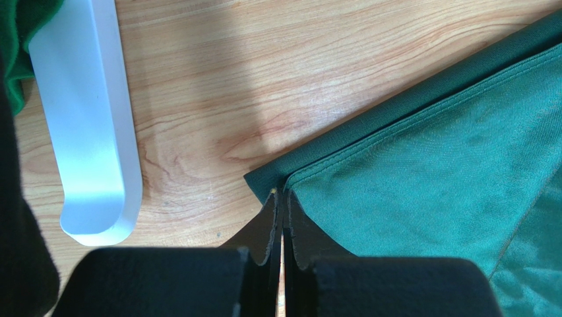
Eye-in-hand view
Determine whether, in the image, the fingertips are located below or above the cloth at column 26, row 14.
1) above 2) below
2)
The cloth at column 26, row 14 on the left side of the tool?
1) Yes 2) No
1)
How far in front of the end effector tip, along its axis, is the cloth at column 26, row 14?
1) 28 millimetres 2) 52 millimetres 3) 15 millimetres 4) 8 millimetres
1)
